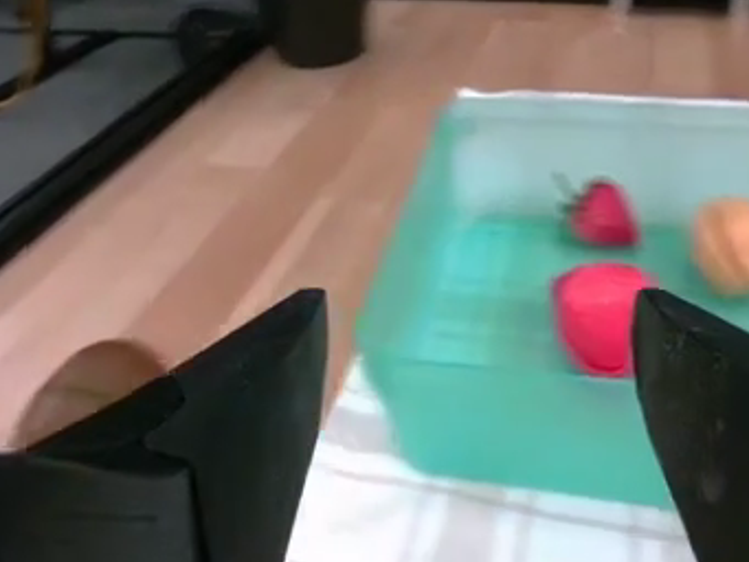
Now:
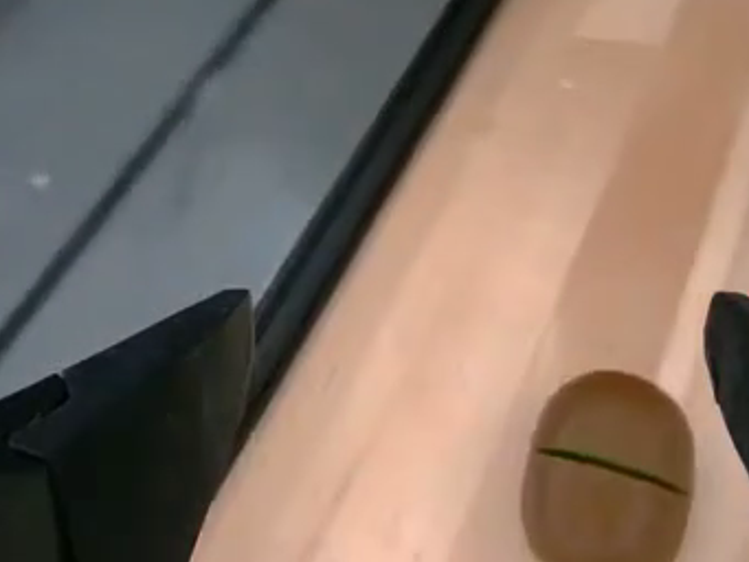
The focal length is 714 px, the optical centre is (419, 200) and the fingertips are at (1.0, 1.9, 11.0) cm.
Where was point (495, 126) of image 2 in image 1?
[115, 216]
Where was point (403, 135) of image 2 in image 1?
[24, 219]
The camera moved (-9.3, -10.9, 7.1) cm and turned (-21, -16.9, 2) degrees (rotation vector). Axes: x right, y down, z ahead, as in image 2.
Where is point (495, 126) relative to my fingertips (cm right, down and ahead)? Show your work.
Same point in image 1: (115, 216)
Lens distortion: small
Without the rotation = (115, 216) rotated by (21, 16.9, -2) degrees = (330, -41)
Disparity in y = -41 - 126 = -167 px
Pixels from centre = -41 - 200 = -241 px
Depth = (focal length · move down - pixels from centre · move ahead) / disparity = (714 · (-10.9) - (-241) · 7.1) / (-167) = (-7782.6 - (-1711.1)) / (-167) = -6071.5 / (-167) = 36.4 cm
Right of the camera = (x - centre x) · depth / focal length = (495 - 419) · 36.4 / 714 = 3.9 cm
Down from the camera = (y - centre y) · depth / focal length = (126 - 200) · 36.4 / 714 = -3.8 cm
From the fingertips = (right, down, depth) - fingertips = (3.9, -3.8, 36.4) - (1.0, 1.9, 11.0) = (2.9, -5.7, 25.4) cm
Between the fingers? no
